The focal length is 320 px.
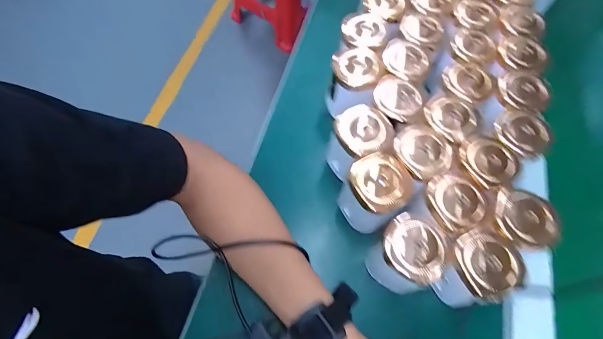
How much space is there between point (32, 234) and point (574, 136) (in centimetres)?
102.5

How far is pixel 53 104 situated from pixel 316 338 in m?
0.25

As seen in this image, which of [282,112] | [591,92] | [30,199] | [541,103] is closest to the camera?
[30,199]

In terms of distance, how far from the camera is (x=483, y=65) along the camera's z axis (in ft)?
1.27

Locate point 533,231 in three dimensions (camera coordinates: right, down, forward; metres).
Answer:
(0.205, 0.055, 0.286)

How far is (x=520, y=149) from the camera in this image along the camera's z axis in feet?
1.09

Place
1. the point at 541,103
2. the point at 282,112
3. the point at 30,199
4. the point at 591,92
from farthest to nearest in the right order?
the point at 591,92
the point at 282,112
the point at 541,103
the point at 30,199

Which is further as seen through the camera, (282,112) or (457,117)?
(282,112)

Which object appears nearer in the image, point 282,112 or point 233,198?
point 233,198

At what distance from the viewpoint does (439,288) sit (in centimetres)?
30.6

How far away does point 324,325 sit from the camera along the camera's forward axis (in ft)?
0.83

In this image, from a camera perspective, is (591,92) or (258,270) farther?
(591,92)

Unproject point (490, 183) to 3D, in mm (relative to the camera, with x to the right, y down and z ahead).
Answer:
(181, 14, 311)

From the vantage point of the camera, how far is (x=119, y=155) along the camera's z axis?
0.866ft

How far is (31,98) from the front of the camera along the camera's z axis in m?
0.21

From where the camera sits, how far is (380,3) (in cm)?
44.2

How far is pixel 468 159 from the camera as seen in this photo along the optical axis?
12.75 inches

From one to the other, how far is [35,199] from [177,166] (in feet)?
0.41

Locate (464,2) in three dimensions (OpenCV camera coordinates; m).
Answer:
(0.219, -0.225, 0.435)

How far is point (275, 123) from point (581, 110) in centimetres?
79.9

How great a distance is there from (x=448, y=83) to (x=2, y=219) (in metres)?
0.46

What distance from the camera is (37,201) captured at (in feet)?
0.94

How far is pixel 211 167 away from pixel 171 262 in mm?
112
